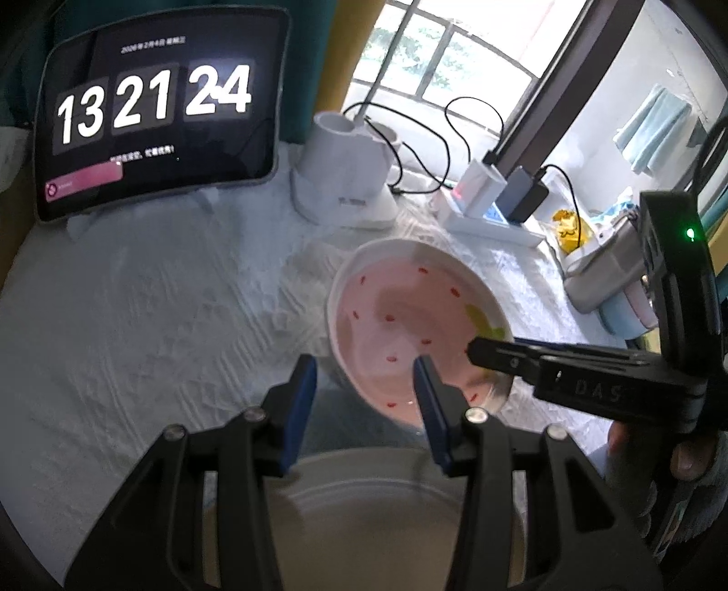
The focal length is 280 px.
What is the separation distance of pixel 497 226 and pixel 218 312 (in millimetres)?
309

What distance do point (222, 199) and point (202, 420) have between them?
7.04 inches

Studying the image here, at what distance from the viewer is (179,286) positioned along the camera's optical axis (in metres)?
0.161

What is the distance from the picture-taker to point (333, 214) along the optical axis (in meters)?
0.237

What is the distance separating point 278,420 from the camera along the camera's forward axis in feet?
0.249

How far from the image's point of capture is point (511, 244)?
33.3 cm

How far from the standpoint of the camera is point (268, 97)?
18.7 cm

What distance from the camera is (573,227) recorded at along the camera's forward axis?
32.6 cm

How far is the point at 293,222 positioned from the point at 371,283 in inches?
3.77

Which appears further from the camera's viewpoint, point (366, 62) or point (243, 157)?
point (366, 62)

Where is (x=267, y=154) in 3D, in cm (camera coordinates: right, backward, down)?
(-8.3, -21.4, -12.2)

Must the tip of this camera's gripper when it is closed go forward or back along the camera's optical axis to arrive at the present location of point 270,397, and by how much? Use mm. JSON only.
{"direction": "back", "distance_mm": 43}

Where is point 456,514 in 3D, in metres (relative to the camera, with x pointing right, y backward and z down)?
(0.056, -0.119, 0.131)

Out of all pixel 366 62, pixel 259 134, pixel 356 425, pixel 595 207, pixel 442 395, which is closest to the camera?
pixel 442 395

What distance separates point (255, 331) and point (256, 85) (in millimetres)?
202

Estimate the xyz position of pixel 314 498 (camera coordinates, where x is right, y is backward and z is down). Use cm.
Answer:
(-2.3, -10.5, 9.8)

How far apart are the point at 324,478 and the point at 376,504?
1.50 inches

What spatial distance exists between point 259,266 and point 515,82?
2.242 m

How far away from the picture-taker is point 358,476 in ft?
0.370

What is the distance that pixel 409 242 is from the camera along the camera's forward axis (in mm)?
176

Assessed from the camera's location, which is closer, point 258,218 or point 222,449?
point 222,449

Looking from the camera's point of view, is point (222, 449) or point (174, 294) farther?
point (174, 294)

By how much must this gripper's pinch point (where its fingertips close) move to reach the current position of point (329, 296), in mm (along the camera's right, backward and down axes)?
(-15, -1, -33)

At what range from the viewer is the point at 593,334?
29.9cm

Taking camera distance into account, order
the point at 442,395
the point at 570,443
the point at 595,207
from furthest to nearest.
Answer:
1. the point at 595,207
2. the point at 442,395
3. the point at 570,443

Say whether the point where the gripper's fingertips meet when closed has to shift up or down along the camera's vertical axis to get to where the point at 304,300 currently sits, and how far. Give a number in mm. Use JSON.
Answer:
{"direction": "up", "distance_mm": 30}

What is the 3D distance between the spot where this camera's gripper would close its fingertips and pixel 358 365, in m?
0.043
